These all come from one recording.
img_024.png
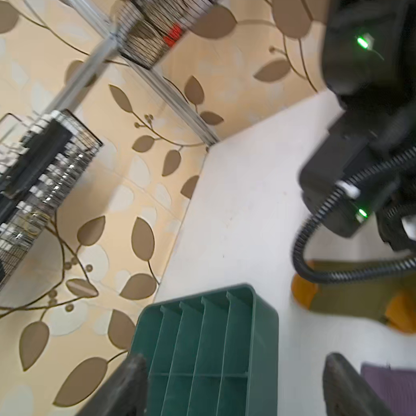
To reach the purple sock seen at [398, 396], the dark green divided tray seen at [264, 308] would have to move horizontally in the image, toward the right.
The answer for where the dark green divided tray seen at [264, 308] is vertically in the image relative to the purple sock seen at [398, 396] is up.
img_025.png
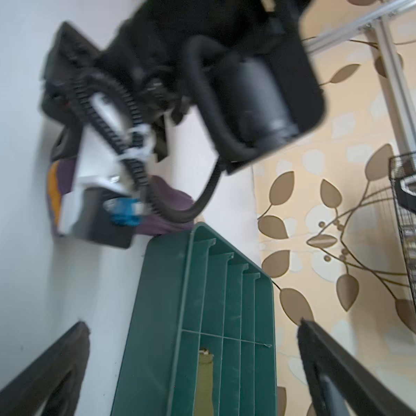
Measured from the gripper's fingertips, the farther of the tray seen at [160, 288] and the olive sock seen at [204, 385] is the olive sock.
